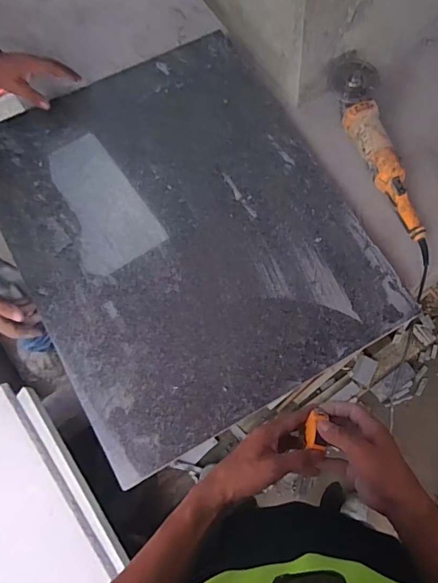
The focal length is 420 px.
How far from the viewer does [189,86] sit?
99.2 centimetres

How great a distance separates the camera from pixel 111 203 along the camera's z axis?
901mm

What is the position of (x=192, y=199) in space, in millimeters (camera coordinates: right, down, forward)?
(-41, -175, 884)

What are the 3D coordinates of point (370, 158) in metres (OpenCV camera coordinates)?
(0.316, -0.267, 0.848)

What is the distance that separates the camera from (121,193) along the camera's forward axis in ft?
2.957

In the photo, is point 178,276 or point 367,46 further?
point 367,46

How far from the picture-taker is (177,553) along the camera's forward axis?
431 millimetres

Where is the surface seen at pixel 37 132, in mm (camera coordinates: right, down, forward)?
(-358, -319, 1003)

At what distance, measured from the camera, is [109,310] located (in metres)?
0.812

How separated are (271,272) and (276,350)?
153 millimetres

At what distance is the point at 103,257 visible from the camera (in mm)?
861

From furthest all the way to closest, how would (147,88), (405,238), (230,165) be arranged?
(147,88) → (230,165) → (405,238)

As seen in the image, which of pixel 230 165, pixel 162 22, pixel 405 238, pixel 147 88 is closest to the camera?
pixel 405 238

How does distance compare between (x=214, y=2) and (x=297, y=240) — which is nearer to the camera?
(x=297, y=240)

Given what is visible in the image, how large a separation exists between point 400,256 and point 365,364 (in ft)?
2.552

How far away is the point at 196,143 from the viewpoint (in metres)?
0.935

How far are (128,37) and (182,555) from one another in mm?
1109

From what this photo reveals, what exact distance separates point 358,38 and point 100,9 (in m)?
0.653

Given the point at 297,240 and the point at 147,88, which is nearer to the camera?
the point at 297,240

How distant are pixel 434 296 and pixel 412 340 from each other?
212mm

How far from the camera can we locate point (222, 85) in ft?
3.214

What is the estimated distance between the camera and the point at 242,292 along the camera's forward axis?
2.584ft

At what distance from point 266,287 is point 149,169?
1.151 ft
